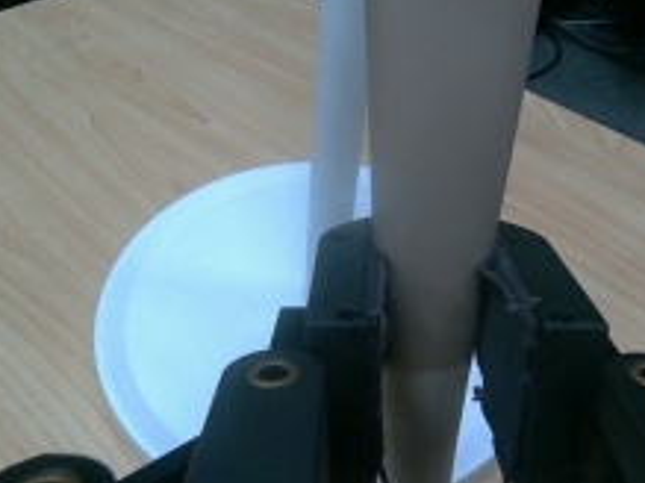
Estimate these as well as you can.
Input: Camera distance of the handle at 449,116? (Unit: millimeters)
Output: roughly 74 millimeters
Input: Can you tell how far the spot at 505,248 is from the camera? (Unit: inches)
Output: roughly 3.6 inches
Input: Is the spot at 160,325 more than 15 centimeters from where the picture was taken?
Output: yes
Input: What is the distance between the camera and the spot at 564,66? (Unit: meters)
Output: roughly 1.678 meters
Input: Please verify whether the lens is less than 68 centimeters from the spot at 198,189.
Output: yes
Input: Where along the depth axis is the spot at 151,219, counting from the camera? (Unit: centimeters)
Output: roughly 35.9 centimeters
